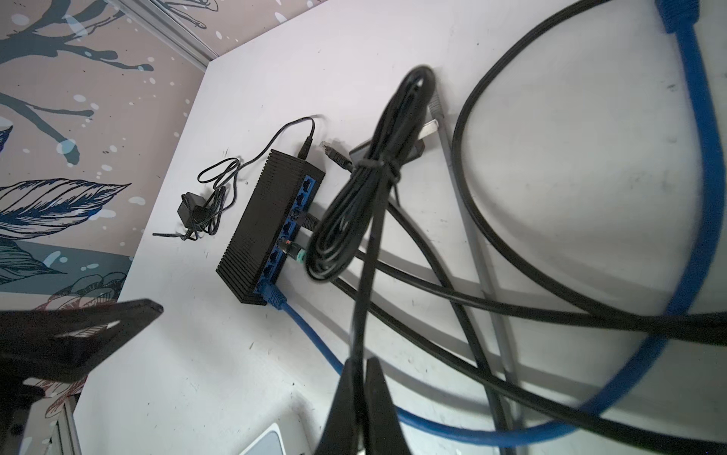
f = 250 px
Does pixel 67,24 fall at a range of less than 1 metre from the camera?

Yep.

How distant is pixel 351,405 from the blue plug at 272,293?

About 0.18 metres.

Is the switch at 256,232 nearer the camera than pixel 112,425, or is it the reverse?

Going with the switch at 256,232.

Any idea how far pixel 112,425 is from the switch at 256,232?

Around 0.39 metres, point to point.

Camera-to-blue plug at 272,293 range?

Somewhere near 0.24 metres.

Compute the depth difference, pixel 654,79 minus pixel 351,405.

0.07 metres farther.

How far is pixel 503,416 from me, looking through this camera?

The camera is 0.13 metres from pixel 503,416.

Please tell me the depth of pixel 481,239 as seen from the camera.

Looks like 0.16 metres.

